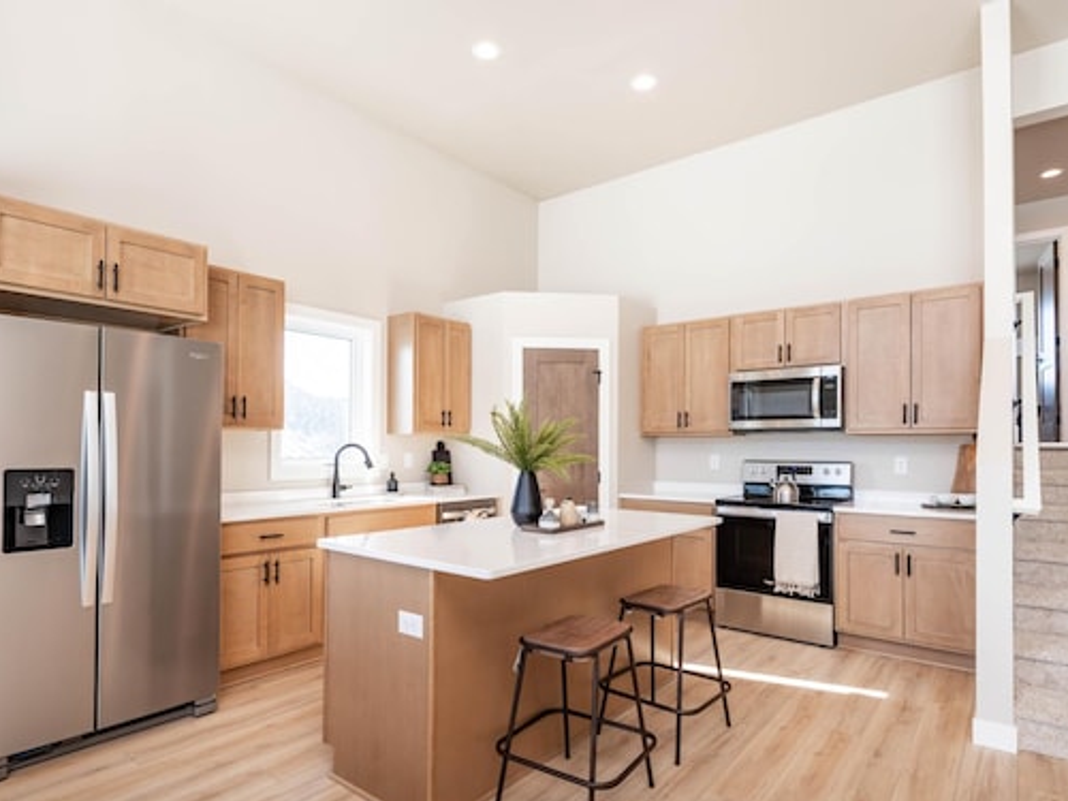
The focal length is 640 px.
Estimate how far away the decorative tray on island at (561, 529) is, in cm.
285.7
